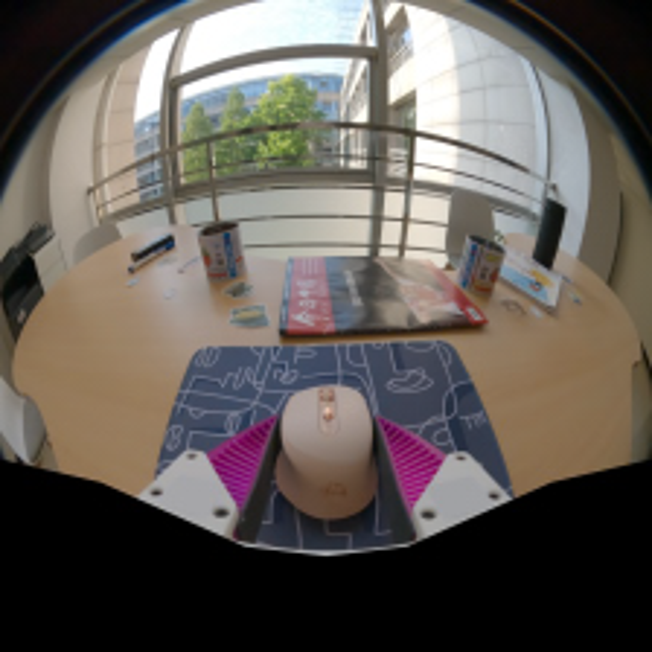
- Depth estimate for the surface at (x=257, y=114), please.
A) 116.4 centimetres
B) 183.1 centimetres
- A) 116.4 centimetres
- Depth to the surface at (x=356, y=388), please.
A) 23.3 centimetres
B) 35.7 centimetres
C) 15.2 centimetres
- A) 23.3 centimetres
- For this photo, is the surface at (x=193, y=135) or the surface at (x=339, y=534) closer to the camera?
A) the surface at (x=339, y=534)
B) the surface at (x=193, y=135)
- A) the surface at (x=339, y=534)
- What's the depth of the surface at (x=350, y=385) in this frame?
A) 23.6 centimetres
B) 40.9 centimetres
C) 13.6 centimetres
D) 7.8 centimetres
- A) 23.6 centimetres
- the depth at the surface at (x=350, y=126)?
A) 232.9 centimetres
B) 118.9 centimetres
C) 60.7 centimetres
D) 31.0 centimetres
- B) 118.9 centimetres
